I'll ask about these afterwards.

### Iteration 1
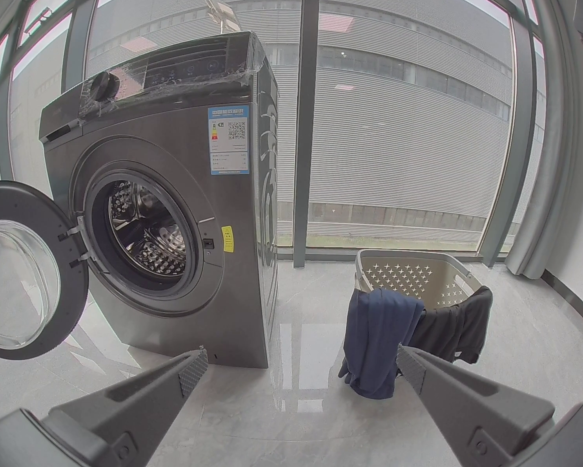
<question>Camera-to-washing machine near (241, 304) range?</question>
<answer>45.0 cm</answer>
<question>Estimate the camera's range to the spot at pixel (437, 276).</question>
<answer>62.8 cm</answer>

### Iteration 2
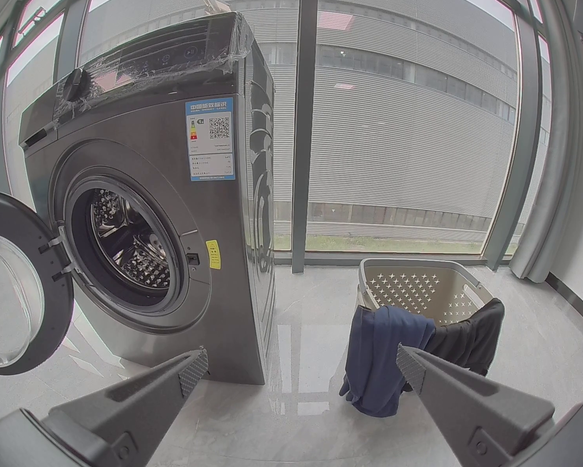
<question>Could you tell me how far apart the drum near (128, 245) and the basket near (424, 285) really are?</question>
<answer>99.0 cm</answer>
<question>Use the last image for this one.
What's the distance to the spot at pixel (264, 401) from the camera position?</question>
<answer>48.6 cm</answer>

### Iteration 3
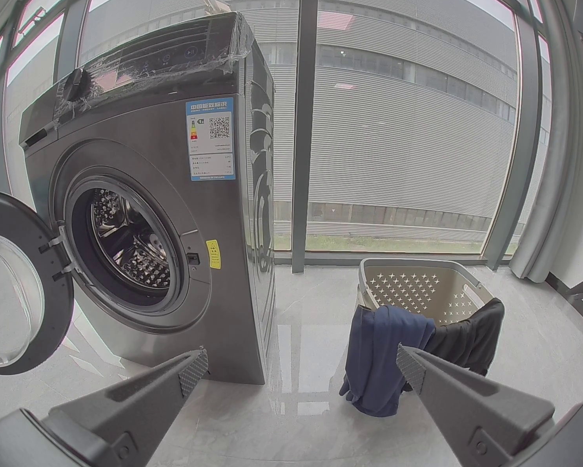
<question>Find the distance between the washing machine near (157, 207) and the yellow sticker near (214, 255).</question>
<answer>12.8 cm</answer>
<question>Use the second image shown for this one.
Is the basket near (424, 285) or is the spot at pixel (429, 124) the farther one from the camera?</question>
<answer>The spot at pixel (429, 124)</answer>
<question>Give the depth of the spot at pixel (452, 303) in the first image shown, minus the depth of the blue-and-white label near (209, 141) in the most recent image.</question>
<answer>30.0 cm</answer>
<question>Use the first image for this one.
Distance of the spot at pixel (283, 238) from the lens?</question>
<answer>121.6 cm</answer>
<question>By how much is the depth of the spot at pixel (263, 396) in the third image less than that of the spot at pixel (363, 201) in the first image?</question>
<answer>67.0 cm</answer>
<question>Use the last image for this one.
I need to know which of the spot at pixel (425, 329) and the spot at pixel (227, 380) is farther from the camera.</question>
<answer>The spot at pixel (227, 380)</answer>
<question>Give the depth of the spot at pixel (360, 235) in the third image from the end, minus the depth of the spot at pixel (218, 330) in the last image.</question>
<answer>85.3 cm</answer>
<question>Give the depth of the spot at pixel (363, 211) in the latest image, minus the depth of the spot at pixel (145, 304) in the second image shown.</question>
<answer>72.1 cm</answer>
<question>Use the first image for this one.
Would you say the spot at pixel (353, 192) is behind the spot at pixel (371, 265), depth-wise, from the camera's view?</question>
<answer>Yes</answer>
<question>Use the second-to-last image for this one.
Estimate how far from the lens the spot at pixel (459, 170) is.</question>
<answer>100.4 cm</answer>
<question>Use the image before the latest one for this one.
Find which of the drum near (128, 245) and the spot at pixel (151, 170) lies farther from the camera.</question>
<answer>The drum near (128, 245)</answer>
